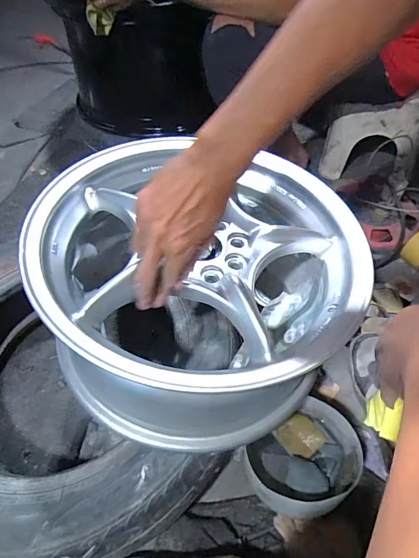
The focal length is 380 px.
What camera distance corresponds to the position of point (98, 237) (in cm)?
57.4

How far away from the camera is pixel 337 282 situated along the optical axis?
0.48 m

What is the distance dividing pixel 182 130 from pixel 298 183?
0.49 m

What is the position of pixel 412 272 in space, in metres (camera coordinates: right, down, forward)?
(0.445, -0.015, 0.828)

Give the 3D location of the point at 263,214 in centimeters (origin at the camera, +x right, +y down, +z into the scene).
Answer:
(8.6, -10.3, 60.4)

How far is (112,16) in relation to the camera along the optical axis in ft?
2.34

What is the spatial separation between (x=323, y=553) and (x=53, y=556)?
34.8 cm

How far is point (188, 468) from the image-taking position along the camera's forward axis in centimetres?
47.2

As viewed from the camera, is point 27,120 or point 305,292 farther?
point 27,120

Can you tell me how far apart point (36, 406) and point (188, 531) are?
1.131ft

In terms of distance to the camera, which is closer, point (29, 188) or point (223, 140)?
point (223, 140)

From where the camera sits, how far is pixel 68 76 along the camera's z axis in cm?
134.6

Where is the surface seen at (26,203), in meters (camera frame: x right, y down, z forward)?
(-0.494, -0.203, 1.019)

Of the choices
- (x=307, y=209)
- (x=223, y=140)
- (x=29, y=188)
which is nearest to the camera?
(x=223, y=140)

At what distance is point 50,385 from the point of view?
0.71 meters

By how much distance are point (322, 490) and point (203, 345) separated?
10.15 inches

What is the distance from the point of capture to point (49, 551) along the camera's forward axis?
418 millimetres

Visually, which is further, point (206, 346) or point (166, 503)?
point (206, 346)

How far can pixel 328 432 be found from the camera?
1.912 feet

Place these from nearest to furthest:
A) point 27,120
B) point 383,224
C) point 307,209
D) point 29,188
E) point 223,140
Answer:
point 223,140 < point 307,209 < point 383,224 < point 29,188 < point 27,120

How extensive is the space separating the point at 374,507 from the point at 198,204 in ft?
1.71

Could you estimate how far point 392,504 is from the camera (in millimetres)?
122

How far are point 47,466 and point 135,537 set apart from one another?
244 mm
